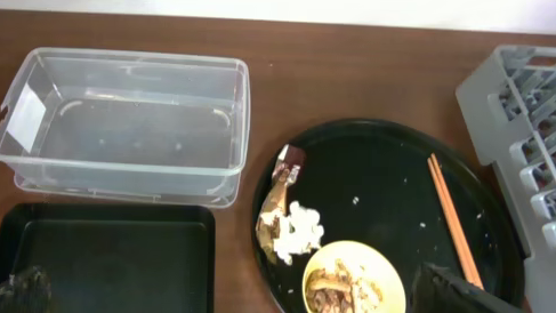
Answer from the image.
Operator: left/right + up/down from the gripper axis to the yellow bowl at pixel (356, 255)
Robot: right: 6.0 inches, then down: 9.5 inches
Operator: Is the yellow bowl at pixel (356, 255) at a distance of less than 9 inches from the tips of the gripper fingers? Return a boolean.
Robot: false
